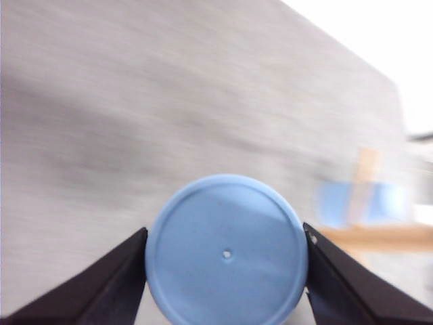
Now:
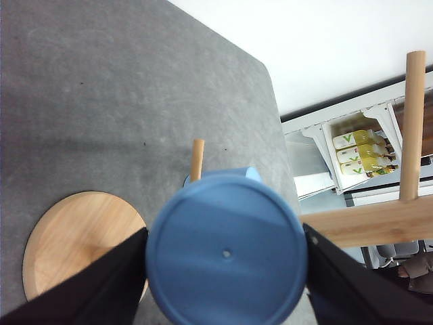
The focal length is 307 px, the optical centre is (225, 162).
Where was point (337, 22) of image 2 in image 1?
out of view
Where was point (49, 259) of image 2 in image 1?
hidden
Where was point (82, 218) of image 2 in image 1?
hidden
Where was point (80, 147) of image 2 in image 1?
[249, 152]
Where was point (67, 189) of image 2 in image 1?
hidden
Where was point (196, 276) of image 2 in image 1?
moved
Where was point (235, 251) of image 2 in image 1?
moved
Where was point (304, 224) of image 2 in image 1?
on the gripper
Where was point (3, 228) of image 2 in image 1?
hidden
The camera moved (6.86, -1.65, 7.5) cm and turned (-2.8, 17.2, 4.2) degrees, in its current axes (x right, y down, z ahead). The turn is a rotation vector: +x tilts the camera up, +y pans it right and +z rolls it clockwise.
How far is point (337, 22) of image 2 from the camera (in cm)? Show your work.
Match in image 1: out of view, so can't triangulate
Depth ≈ 81.6 cm
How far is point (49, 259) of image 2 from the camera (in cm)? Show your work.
Match in image 1: hidden, so can't triangulate
Depth ≈ 29.4 cm
